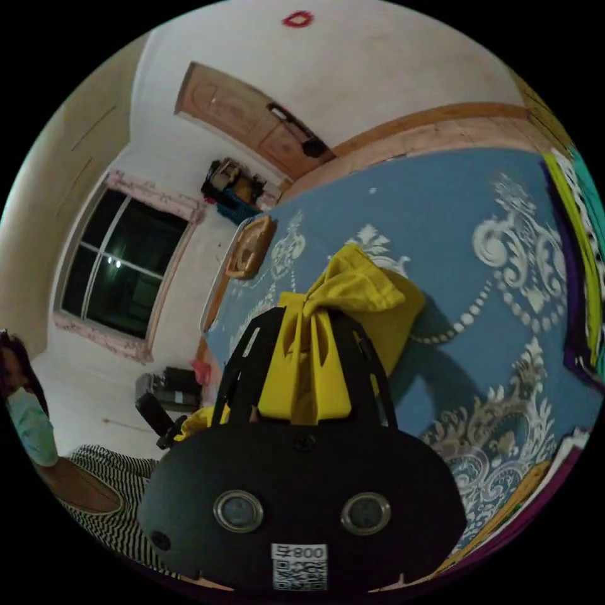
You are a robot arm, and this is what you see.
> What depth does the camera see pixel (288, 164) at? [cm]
It's roughly 258.0 cm from the lens.
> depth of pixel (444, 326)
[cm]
Close to 29.8 cm.
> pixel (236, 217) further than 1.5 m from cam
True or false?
true
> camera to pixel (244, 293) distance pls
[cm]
Roughly 110.5 cm from the viewpoint.
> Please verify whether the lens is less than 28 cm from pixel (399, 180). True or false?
false
